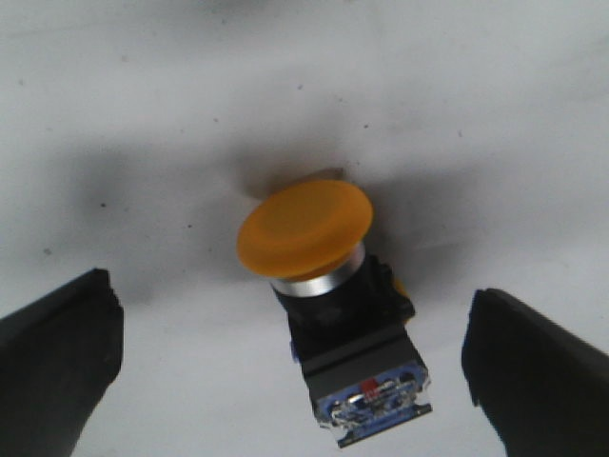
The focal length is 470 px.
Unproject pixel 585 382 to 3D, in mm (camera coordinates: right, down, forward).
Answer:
(40, 25, 67)

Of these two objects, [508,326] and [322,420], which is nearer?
[508,326]

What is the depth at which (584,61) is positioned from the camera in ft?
0.460

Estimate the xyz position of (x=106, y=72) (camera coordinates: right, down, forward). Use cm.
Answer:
(-5.2, -3.5, 12.2)

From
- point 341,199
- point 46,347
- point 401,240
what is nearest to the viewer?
point 46,347

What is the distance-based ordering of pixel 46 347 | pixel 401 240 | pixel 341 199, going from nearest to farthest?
pixel 46 347
pixel 341 199
pixel 401 240

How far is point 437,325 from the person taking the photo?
16.9 centimetres

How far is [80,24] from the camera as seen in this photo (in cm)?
11.7

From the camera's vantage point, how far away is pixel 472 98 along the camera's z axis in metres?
0.139

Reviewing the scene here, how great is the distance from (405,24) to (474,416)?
5.98 inches

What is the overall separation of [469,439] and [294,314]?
11.6 cm

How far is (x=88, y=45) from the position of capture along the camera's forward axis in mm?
119

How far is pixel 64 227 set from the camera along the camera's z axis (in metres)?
0.135

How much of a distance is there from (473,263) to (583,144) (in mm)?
51

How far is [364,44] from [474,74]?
3.4 cm

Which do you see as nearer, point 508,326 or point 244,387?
point 508,326

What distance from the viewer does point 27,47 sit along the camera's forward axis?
0.117 metres

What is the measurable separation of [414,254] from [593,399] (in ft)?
0.299

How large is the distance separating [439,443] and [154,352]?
120 mm

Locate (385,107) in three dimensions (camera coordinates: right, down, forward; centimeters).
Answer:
(2.4, -2.9, 13.6)

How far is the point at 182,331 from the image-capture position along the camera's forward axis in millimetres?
154

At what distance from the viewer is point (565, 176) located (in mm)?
154

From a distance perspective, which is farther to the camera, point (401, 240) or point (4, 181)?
point (401, 240)
